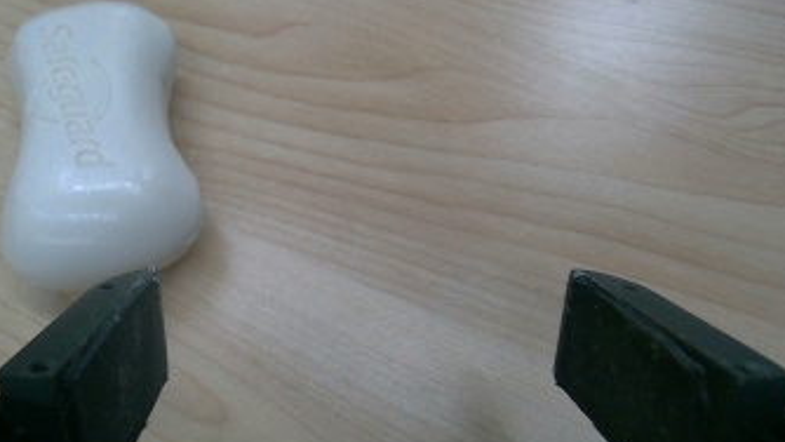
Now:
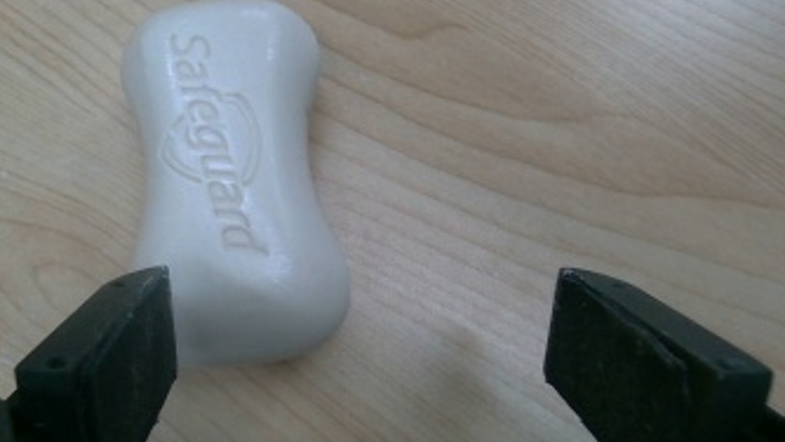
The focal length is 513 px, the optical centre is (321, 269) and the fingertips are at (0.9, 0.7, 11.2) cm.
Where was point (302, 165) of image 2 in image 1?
[154, 113]
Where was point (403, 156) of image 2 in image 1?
[260, 120]
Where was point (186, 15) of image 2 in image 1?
[53, 14]
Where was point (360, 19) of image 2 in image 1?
[221, 29]
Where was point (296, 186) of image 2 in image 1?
[145, 123]
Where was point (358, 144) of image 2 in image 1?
[221, 116]
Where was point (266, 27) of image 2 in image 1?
[118, 15]
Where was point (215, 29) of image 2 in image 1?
[75, 20]
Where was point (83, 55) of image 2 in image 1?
out of view
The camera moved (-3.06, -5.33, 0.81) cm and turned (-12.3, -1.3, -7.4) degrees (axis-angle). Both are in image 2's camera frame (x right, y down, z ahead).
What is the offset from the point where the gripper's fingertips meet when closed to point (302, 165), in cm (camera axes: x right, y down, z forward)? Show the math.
Same point in image 1: (154, 113)
Lens distortion: small
Corrected for the turn = (154, 113) rotated by (12.3, 1.3, 7.4) degrees = (182, -38)
Disparity in y = -38 - 165 = -203 px
Pixels from centre = -38 - 269 = -307 px
Depth = (focal length * move down - pixels from centre * move ahead) / disparity = (513 * (-5.33) - (-307) * 0.81) / (-203) = (-2734.29 - (-248.67)) / (-203) = -2485.62 / (-203) = 12.2 cm
Right of the camera = (x - centre x) * depth / focal length = (302 - 321) * 12.2 / 513 = -0.5 cm
Down from the camera = (y - centre y) * depth / focal length = (165 - 269) * 12.2 / 513 = -2.5 cm
Offset = (right, down, depth) - fingertips = (-0.5, -2.5, 12.2) - (0.9, 0.7, 11.2) = (-1.4, -3.2, 1.0) cm
Between the fingers? no
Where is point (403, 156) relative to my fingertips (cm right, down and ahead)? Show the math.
Same point in image 1: (260, 120)
Lens distortion: small
Corrected for the turn = (260, 120) rotated by (12.3, 1.3, 7.4) degrees = (296, -15)
Disparity in y = -15 - 156 = -171 px
Pixels from centre = -15 - 269 = -284 px
Depth = (focal length * move down - pixels from centre * move ahead) / disparity = (513 * (-5.33) - (-284) * 0.81) / (-171) = (-2734.29 - (-230.04)) / (-171) = -2504.25 / (-171) = 14.6 cm
Right of the camera = (x - centre x) * depth / focal length = (403 - 321) * 14.6 / 513 = 2.3 cm
Down from the camera = (y - centre y) * depth / focal length = (156 - 269) * 14.6 / 513 = -3.2 cm
Offset = (right, down, depth) - fingertips = (2.3, -3.2, 14.6) - (0.9, 0.7, 11.2) = (1.4, -3.9, 3.4) cm
Between the fingers? no
